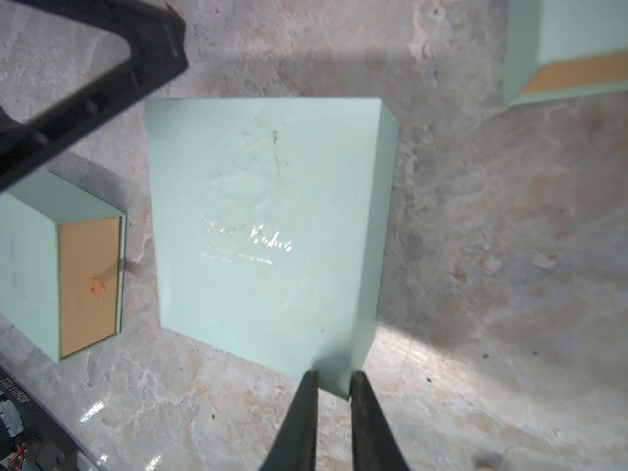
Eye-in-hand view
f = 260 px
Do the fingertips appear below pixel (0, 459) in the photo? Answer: No.
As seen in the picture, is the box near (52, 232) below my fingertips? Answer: No.
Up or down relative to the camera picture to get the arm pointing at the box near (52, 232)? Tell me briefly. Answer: Move up in the image.
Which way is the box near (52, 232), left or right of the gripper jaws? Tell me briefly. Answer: I'd say left.
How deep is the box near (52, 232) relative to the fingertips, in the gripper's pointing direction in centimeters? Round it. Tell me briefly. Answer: About 6cm, forward only.
